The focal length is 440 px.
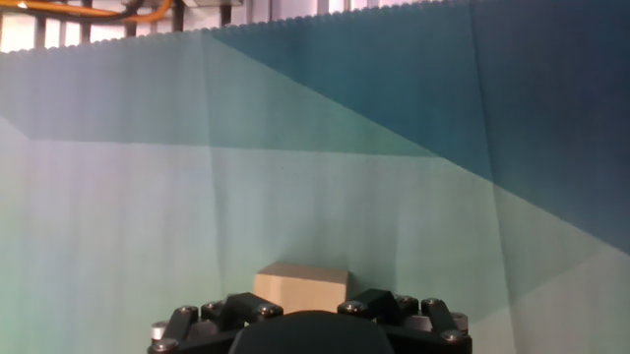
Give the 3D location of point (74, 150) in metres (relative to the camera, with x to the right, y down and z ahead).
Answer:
(-0.199, -0.018, 0.365)

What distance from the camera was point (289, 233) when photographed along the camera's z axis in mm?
343

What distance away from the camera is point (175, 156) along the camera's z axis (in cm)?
35.7

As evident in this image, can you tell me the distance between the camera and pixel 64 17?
37.0 centimetres

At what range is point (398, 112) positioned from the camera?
1.124ft

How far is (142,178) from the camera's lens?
358 mm

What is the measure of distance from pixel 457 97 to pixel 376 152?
74mm

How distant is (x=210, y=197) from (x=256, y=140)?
58 millimetres

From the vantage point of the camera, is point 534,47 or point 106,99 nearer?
point 534,47

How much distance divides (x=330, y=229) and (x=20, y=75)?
0.29 meters

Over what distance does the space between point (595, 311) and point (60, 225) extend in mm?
412

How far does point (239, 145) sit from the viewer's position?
1.157ft

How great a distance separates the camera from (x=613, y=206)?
323 mm

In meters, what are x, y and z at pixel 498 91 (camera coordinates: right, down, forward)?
(0.136, -0.061, 0.337)

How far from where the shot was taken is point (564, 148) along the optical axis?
329mm

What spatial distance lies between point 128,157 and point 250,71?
0.397ft

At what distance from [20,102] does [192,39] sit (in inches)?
6.11

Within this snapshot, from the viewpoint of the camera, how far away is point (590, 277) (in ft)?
1.05

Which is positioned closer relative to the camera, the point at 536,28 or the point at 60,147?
the point at 536,28

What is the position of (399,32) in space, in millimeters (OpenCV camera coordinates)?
(63, -109, 347)

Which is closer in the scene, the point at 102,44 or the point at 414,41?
the point at 414,41
